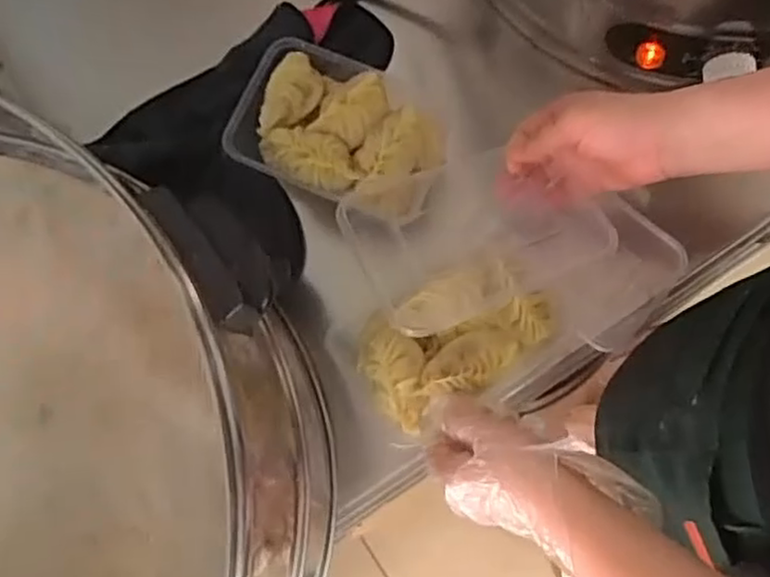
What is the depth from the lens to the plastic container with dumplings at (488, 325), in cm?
53.2
